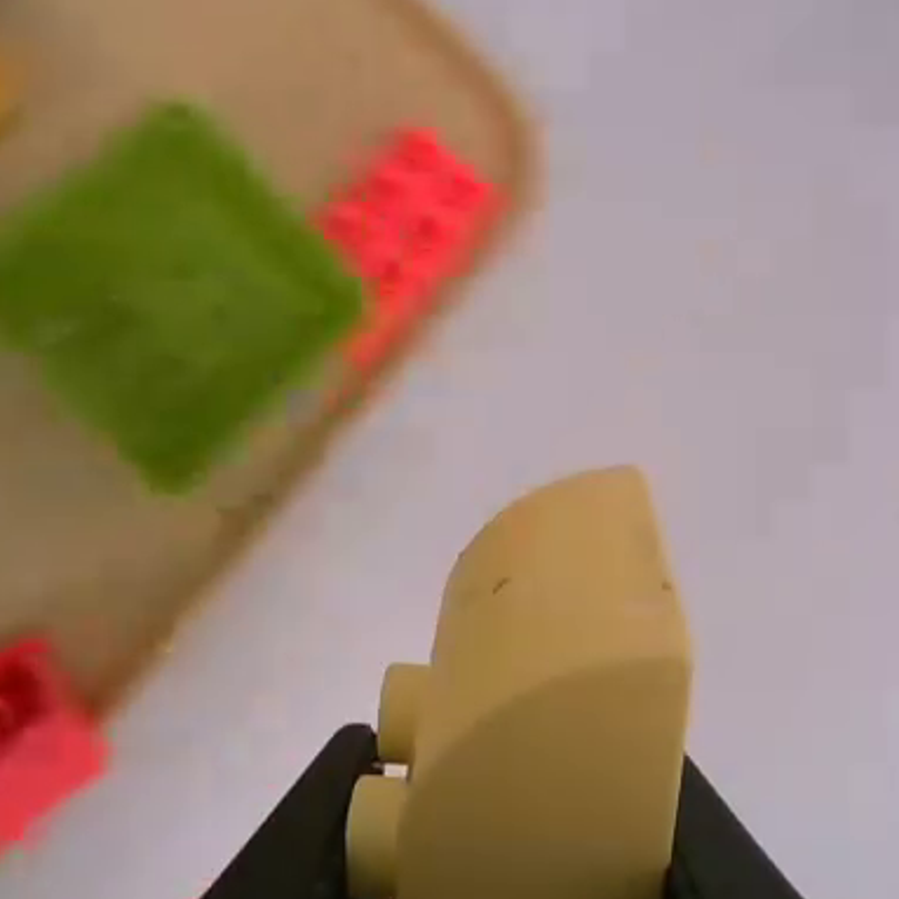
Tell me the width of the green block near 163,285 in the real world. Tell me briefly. Edge to edge, the green block near 163,285 spans 6.1 cm.
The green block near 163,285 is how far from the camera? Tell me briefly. The estimated depth of the green block near 163,285 from the camera is 19.6 cm.
